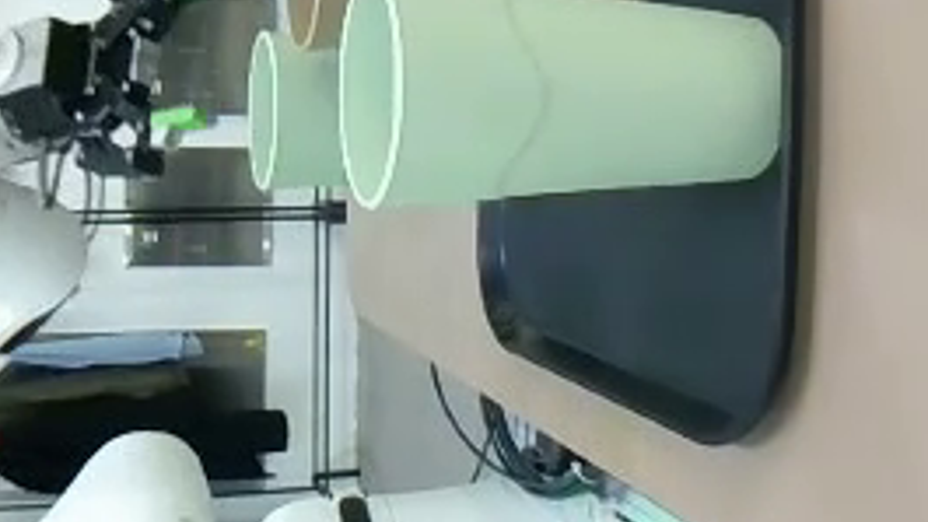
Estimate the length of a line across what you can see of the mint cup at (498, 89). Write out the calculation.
Actual size ≈ 17.0 cm
Endpoints: (341, 89), (782, 89)
Size in the image = 782 - 341 = 441 px
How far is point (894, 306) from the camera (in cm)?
41.1
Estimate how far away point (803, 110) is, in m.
0.456
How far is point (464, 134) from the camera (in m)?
0.426
